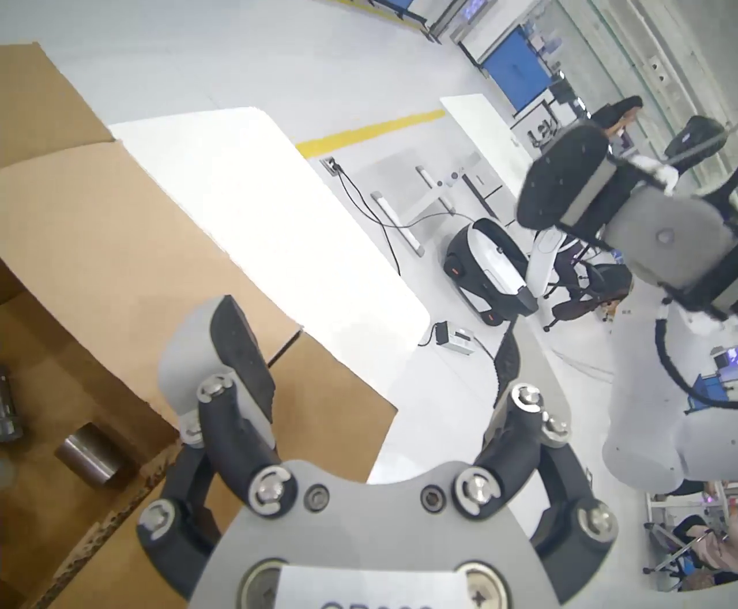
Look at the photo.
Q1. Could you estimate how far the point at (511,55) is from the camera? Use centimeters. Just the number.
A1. 450.3

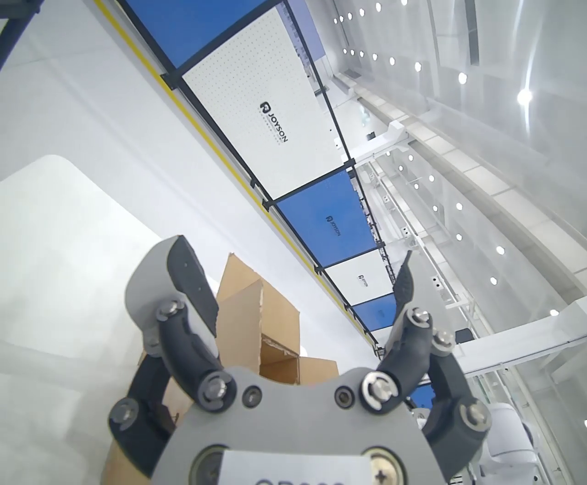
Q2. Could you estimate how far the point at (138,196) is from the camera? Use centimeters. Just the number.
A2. 116.1

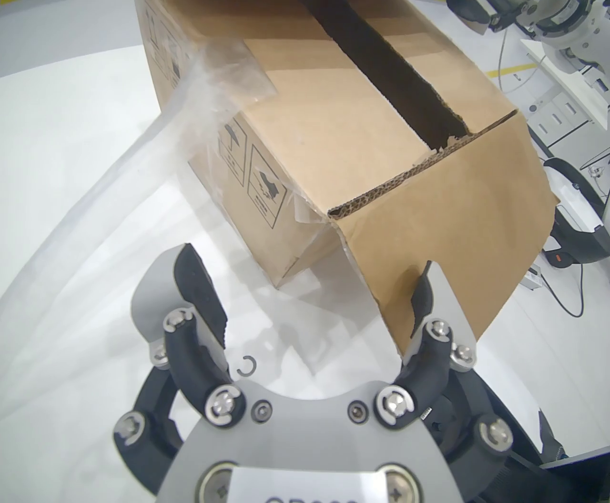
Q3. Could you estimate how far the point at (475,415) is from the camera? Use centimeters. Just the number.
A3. 6.4

